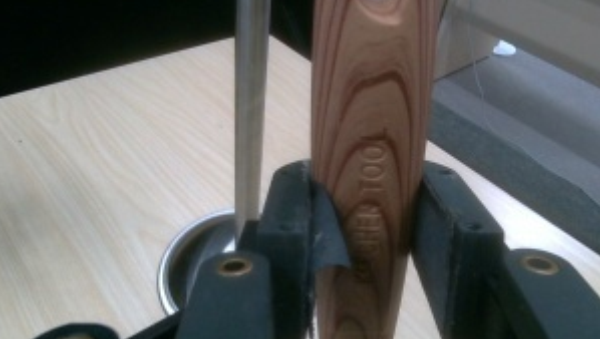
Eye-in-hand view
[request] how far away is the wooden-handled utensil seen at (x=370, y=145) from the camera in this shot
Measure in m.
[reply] About 0.088 m.
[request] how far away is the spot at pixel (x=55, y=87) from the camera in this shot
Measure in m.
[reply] About 0.561 m.
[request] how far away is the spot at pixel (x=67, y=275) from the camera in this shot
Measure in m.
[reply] About 0.375 m.
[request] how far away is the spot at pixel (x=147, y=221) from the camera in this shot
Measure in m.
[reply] About 0.423 m.
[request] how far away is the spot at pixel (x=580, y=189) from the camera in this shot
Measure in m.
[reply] About 1.439 m.
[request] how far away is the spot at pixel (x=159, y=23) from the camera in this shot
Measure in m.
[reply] About 1.070 m.
